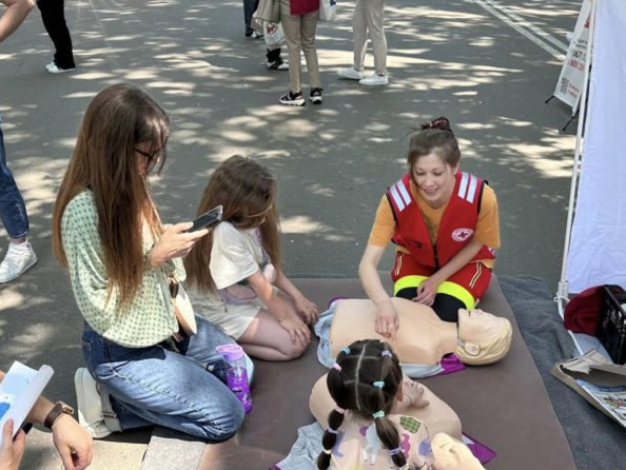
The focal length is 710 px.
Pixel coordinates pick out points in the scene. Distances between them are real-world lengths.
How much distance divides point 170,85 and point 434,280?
5.30 metres

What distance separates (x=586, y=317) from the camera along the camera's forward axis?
3.59 metres

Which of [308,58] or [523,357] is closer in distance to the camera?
[523,357]

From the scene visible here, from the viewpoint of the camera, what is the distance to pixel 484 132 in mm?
6330

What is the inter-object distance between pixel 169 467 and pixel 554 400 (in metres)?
1.65

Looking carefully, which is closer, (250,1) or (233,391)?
(233,391)

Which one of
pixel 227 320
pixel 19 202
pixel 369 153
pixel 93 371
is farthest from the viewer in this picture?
pixel 369 153

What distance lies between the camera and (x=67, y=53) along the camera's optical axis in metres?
8.50

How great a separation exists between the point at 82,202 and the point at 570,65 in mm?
5375

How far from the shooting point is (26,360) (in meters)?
3.46

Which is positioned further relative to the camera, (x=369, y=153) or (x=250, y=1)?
(x=250, y=1)

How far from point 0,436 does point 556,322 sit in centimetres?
266

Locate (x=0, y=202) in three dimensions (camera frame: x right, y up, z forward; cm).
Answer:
(-178, 18, 403)

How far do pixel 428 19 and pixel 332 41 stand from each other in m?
2.10

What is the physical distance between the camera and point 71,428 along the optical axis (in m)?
2.28

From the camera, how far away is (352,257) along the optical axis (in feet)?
14.3

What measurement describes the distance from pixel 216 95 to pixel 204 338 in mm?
4866

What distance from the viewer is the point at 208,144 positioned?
6149 mm

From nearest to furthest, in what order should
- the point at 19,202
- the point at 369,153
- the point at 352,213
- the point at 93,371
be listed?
the point at 93,371
the point at 19,202
the point at 352,213
the point at 369,153

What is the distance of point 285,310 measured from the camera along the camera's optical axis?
3339 millimetres

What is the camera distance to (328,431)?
2.02 m

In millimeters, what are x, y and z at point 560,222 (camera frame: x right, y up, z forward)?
(1636, 81, 4732)

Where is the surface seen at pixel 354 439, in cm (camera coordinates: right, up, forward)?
(12, -58, 201)
